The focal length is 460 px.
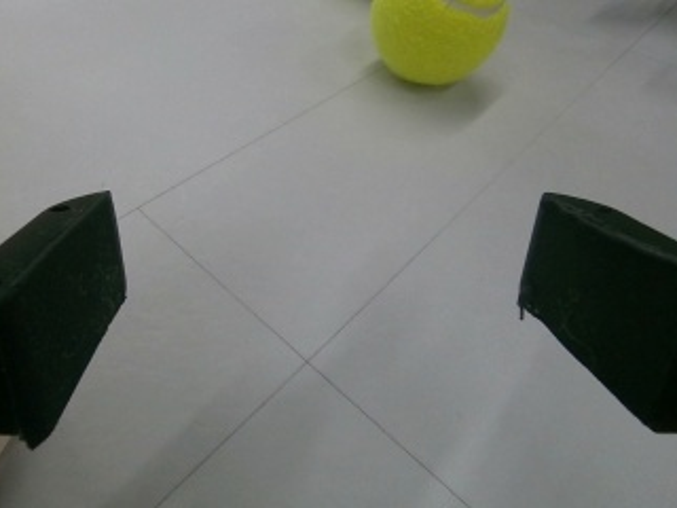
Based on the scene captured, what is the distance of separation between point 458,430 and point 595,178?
0.490 feet

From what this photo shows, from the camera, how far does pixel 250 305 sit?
0.152 meters

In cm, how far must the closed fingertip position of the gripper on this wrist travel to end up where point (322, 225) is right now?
7.3

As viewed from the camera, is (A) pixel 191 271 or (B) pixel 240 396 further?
(A) pixel 191 271

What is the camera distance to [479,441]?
0.135 metres

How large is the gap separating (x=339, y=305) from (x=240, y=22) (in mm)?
214

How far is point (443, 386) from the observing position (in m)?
0.144

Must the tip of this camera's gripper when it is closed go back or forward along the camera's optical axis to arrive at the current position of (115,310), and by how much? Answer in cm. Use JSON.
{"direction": "back", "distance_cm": 1.9}

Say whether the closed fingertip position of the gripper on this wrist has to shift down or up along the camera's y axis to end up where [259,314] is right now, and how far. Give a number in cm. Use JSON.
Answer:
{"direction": "down", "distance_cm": 2.5}

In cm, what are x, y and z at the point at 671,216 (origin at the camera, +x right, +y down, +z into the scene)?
(14.4, -1.6, 21.3)

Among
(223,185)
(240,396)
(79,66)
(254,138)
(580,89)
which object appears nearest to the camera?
(240,396)

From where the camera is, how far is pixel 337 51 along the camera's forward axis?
0.273m

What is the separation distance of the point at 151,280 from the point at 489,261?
125 mm

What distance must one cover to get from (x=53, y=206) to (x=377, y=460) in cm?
10.2

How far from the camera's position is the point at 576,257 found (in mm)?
86

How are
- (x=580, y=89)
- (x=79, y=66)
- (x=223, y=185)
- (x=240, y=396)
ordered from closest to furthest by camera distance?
(x=240, y=396) → (x=223, y=185) → (x=79, y=66) → (x=580, y=89)

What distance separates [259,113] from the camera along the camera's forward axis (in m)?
0.223

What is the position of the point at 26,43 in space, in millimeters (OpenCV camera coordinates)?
(-174, -118, 239)

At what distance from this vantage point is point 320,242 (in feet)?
0.574

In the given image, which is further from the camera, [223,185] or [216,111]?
[216,111]

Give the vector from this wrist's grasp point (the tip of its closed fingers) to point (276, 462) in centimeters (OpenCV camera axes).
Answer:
(-1.1, 6.0, 1.4)

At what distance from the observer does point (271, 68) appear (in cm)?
25.1

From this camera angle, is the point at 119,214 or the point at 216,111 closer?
the point at 119,214

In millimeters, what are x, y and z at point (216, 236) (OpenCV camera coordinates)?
(-46, -7, 169)

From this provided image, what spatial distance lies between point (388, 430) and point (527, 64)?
24.8 cm

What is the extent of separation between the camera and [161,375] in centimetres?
13.1

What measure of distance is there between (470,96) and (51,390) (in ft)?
0.811
